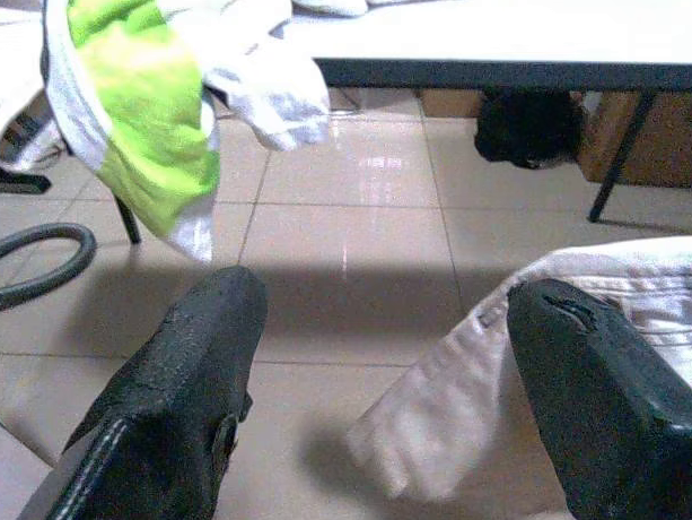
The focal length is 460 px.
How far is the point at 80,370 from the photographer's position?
0.923m

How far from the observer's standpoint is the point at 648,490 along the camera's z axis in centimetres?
6.0

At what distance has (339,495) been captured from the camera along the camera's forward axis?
0.744 m

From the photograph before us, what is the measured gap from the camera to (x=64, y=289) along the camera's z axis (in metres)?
1.089

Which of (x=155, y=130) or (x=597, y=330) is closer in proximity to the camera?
(x=597, y=330)

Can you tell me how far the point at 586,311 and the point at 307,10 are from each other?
361 mm

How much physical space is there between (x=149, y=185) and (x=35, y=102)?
0.268 feet

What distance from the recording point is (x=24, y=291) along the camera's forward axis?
3.492 feet

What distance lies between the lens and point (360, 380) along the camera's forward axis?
901 millimetres

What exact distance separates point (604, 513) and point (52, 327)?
3.833 feet

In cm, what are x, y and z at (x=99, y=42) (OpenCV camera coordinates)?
(-14.2, -12.6, 26.4)

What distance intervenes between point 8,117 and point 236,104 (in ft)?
0.418

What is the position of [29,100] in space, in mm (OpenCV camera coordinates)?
(-183, -93, 265)

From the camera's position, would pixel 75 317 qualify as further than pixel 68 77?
Yes

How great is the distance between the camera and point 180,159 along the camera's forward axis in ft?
0.970

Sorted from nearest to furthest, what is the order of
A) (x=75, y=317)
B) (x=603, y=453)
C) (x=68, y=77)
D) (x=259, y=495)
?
(x=603, y=453), (x=68, y=77), (x=259, y=495), (x=75, y=317)

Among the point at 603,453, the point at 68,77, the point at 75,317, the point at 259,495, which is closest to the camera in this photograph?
the point at 603,453

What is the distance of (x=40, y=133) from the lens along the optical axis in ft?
0.944

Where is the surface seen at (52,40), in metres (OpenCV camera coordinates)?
(-0.165, -0.124, 0.258)

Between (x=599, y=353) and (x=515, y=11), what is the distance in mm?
393

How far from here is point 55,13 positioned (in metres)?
0.255

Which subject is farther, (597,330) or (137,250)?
(137,250)

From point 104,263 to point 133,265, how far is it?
7.7 cm
